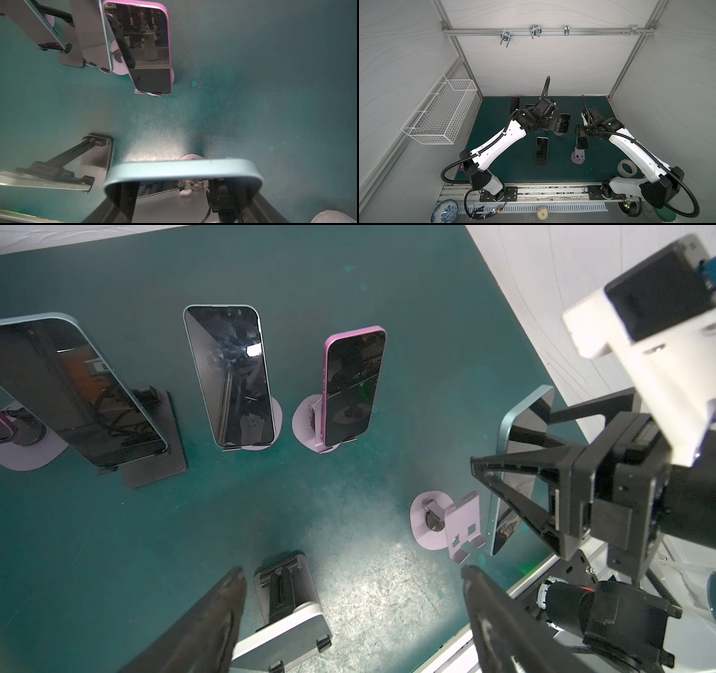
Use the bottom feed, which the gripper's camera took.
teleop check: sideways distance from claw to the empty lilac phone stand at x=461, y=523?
Approximately 14.2 cm to the right.

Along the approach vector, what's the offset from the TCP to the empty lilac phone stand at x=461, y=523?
The empty lilac phone stand at x=461, y=523 is 18.1 cm ahead.

